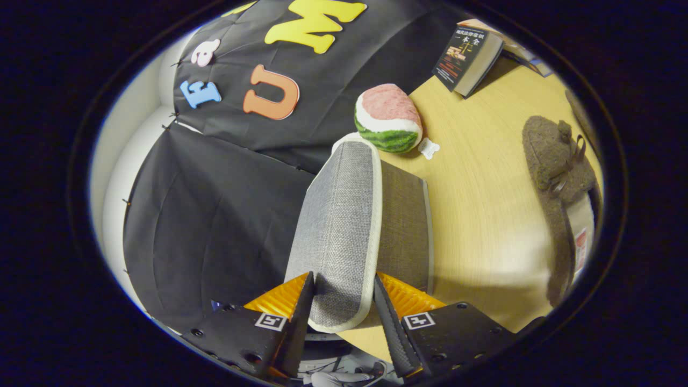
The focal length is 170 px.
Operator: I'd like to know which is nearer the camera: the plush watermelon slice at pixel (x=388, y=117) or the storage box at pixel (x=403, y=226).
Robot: The storage box.
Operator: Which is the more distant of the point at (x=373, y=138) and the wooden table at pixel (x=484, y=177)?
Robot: The point at (x=373, y=138).
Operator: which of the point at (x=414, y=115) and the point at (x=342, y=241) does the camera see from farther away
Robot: The point at (x=414, y=115).
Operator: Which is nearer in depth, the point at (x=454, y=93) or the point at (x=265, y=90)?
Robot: The point at (x=454, y=93).
